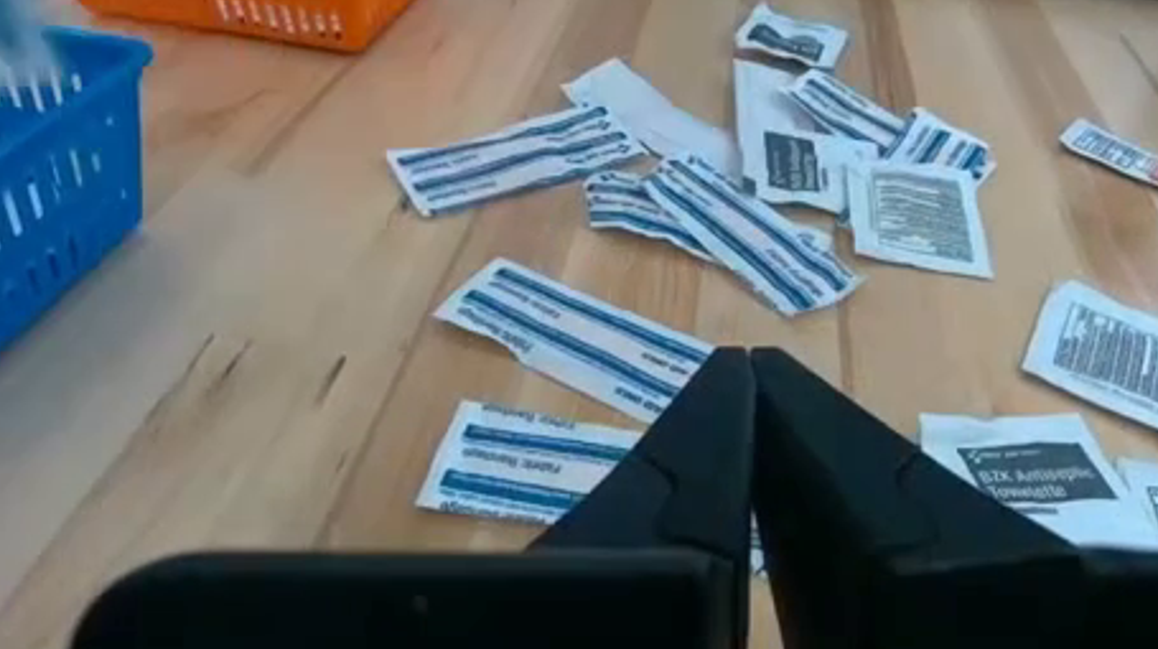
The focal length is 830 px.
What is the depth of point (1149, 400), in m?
0.239
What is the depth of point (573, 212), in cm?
28.3
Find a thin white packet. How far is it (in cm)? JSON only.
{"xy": [912, 199], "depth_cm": 30.1}
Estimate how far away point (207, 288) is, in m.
0.236
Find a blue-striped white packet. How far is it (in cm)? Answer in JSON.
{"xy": [629, 362], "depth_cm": 23.3}
